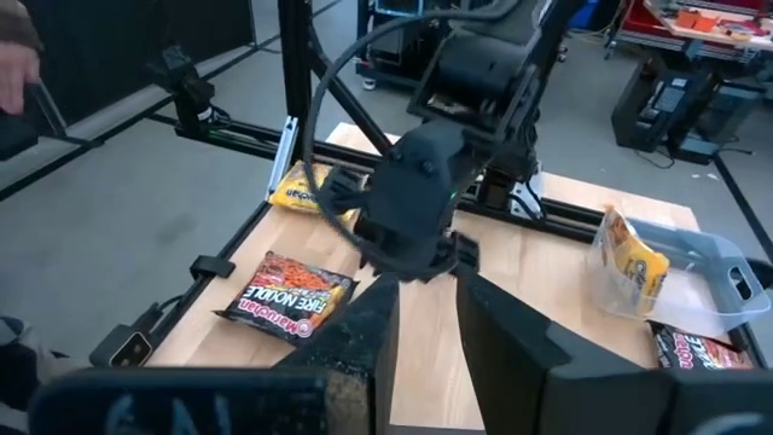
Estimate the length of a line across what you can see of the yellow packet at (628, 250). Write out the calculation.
Physical span: about 12.6 cm
Endpoints: (605, 215), (658, 295)
Span in the image = sqrt((658 - 605)^2 + (295 - 215)^2) = 96 px
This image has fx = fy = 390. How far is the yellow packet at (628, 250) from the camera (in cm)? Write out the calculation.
Depth = focal length * physical span / span in the image = 390 * 12.6 / 96 = 51.2 cm
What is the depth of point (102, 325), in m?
1.330
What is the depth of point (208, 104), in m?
0.767
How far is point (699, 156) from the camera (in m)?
2.526
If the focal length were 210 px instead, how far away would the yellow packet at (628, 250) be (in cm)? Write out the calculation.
Depth = focal length * physical span / span in the image = 210 * 12.6 / 96 = 27.6 cm
